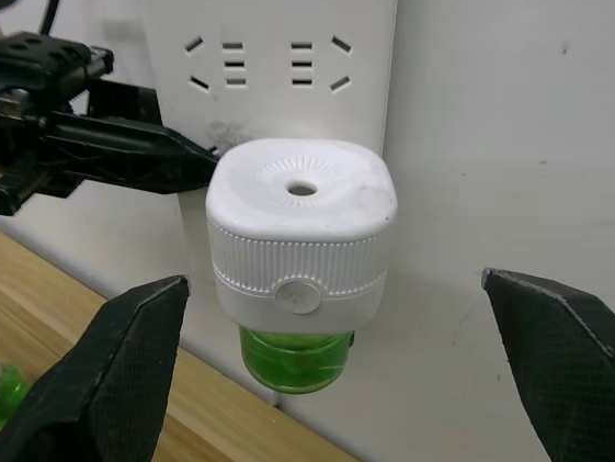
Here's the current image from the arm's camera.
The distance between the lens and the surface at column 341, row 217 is 11 cm.
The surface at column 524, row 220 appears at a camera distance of 19 cm.
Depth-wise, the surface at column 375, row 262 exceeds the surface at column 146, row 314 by 4 cm.
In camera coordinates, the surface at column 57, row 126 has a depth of 16 cm.
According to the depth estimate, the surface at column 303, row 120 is 16 cm from the camera.
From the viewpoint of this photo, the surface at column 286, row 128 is 16 cm away.
